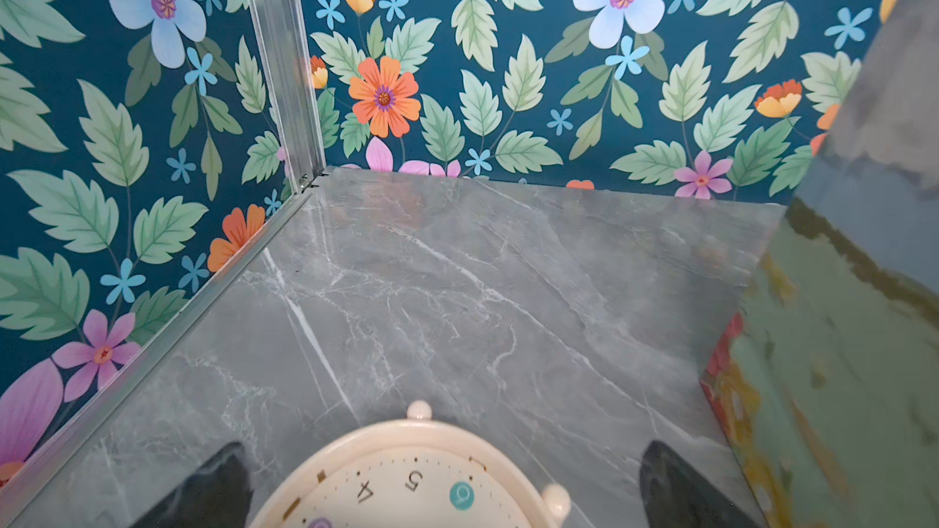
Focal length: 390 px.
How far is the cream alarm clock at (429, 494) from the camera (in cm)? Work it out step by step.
Physical span ≈ 11.8 cm
Edges: (272, 494), (567, 494)
Apparent span = 567 − 272 = 295 px
Depth = focal length × physical span ÷ apparent span = 390 × 11.8 ÷ 295 = 15.6 cm
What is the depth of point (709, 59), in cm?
39.2
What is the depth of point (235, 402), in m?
0.230
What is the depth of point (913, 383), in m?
0.117
